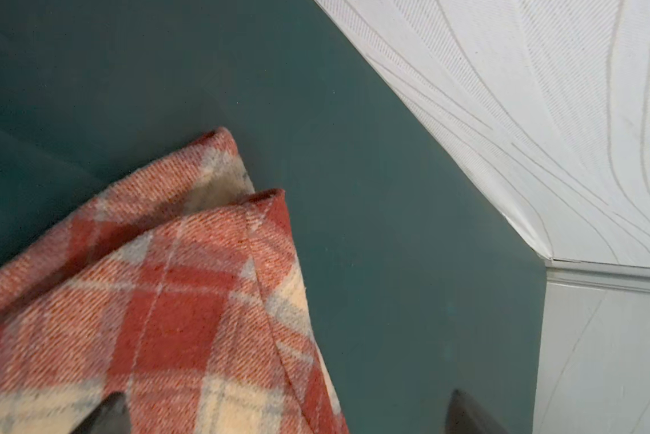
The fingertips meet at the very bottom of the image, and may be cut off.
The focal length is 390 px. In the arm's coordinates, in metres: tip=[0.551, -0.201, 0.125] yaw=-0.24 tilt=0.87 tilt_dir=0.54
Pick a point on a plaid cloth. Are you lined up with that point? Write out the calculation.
Plaid cloth: at (152, 302)
Going straight down, the gripper lands at: (134, 340)
Offset right in the image ≈ 0.006 m
Offset up in the image ≈ 0.016 m
Image right, in the arm's axes = (cos(yaw), sin(yaw)) = (cos(-0.24), sin(-0.24)) = (0.971, -0.238)
Image up, in the arm's axes = (-sin(yaw), cos(yaw)) = (0.238, 0.971)
Move = offset right × image right + offset up × image up = 0.006 × (0.971, -0.238) + 0.016 × (0.238, 0.971) = (0.010, 0.014) m
New position = tip + move = (0.551, -0.201) + (0.010, 0.014) = (0.561, -0.187) m
Length of the move = √(0.010² + 0.014²) = 0.017 m
Lined up (within 0.02 m)? 0.017 < 0.02, so yes
